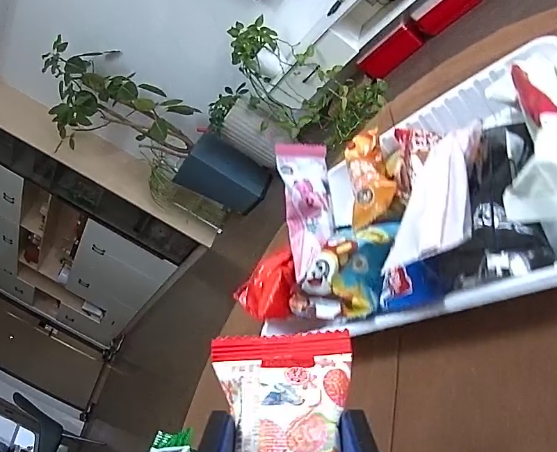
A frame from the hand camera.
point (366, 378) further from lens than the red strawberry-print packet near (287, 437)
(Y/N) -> Y
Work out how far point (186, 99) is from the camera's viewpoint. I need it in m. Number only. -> 2.483
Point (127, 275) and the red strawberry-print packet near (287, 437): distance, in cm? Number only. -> 387.0
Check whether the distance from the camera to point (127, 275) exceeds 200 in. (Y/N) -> N
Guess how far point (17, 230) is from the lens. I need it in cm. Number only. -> 361.4
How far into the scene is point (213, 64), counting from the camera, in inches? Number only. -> 90.2
